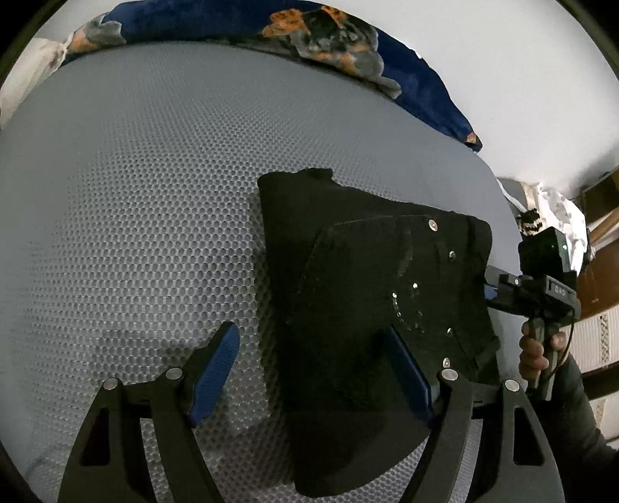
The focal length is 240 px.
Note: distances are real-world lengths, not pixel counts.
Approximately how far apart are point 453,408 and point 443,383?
0.013m

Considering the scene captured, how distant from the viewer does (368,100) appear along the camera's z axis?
361mm

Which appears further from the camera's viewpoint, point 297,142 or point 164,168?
point 297,142

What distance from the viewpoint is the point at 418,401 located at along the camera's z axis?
63mm

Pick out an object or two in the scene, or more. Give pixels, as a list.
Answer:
- grey honeycomb-mesh mattress [135, 232]
- plain white wall [504, 77]

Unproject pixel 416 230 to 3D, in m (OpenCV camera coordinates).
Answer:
(0.071, -0.015, 0.149)

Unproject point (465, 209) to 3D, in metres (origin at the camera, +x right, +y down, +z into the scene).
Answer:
(0.277, -0.079, 0.359)

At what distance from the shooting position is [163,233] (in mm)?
147

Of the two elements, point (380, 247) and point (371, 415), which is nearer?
point (371, 415)

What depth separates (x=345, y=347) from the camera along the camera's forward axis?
11.2cm

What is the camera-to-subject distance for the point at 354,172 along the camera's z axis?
0.258 m

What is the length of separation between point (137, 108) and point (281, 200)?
21.5cm

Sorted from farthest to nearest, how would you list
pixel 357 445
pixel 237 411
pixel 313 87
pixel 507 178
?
pixel 507 178
pixel 313 87
pixel 237 411
pixel 357 445

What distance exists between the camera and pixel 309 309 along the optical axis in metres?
0.118

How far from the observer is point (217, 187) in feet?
0.587

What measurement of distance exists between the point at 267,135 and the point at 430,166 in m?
0.285

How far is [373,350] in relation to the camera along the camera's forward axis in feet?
0.371

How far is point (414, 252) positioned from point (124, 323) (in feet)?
0.639
